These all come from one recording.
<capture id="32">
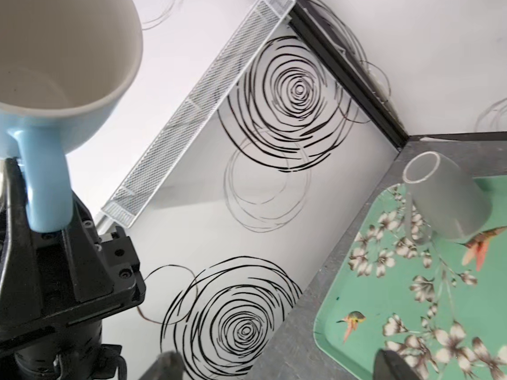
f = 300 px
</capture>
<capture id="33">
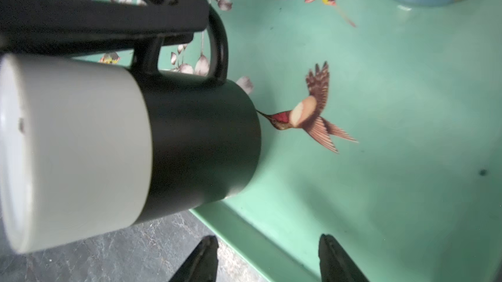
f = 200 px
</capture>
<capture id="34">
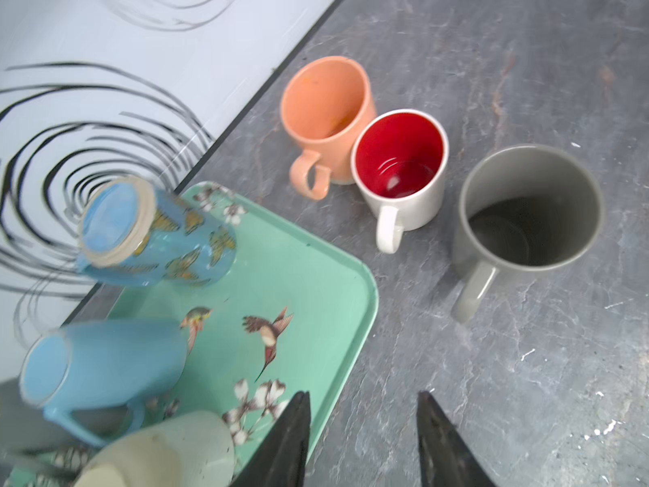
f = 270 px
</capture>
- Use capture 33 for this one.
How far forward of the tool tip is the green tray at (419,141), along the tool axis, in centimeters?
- About 4.1 cm.
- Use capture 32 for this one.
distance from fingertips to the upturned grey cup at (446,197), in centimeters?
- About 36.3 cm.
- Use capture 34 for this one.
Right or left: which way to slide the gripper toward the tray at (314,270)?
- Left.
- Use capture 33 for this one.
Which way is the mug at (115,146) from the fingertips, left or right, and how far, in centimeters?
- Left 5.4 cm.
